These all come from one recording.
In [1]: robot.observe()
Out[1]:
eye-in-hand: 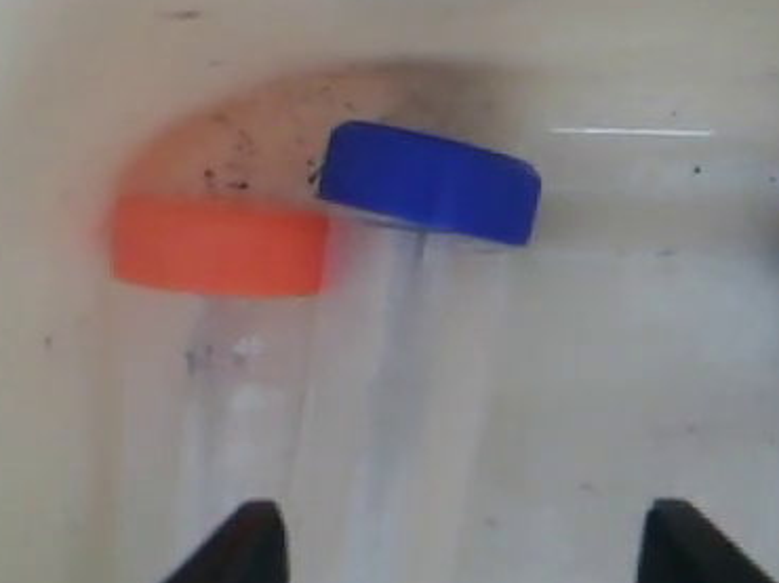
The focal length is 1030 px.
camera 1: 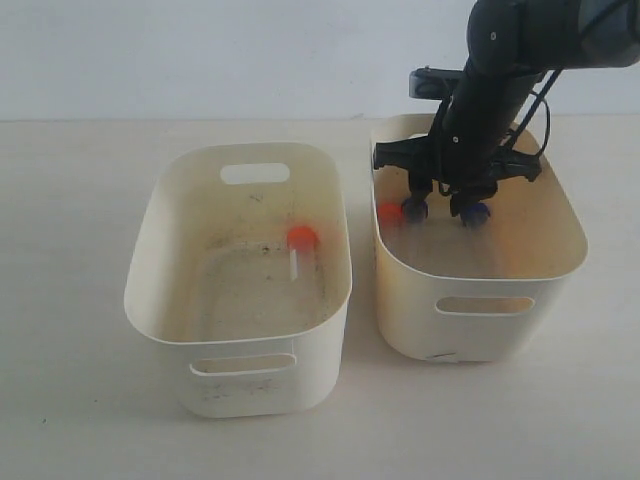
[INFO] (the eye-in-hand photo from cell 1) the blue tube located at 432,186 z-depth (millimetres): 154
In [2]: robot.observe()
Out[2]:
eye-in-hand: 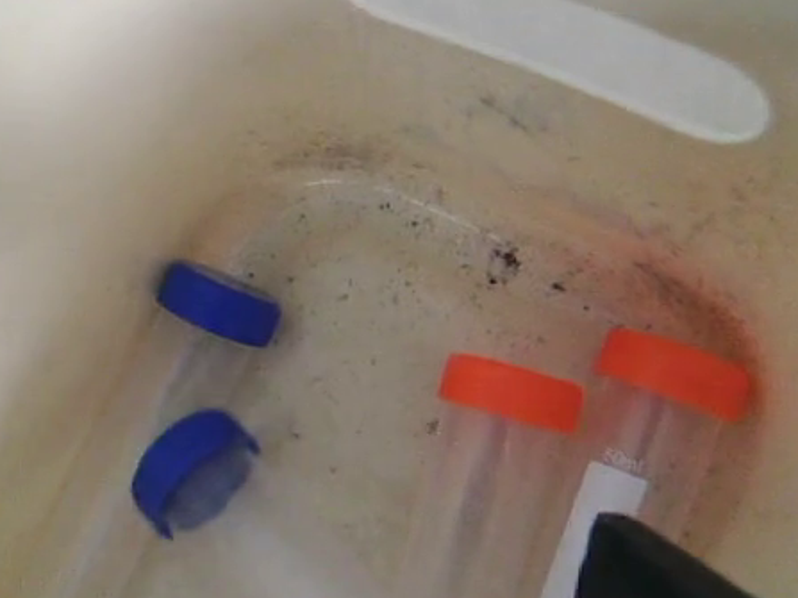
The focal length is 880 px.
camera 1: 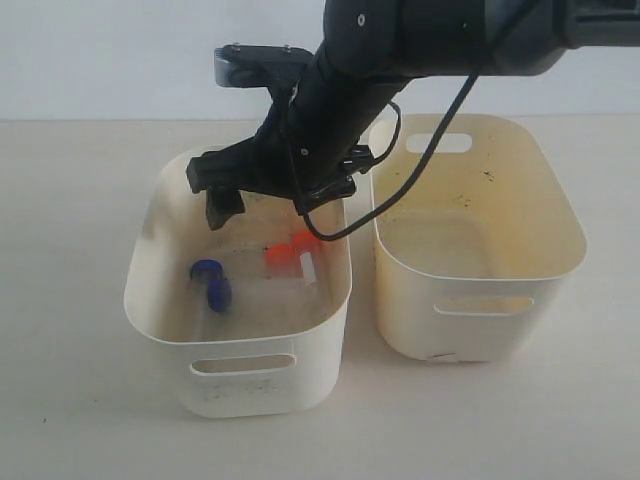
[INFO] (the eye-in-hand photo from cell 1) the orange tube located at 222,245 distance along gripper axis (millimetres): 51
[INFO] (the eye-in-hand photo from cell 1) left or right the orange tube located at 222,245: left
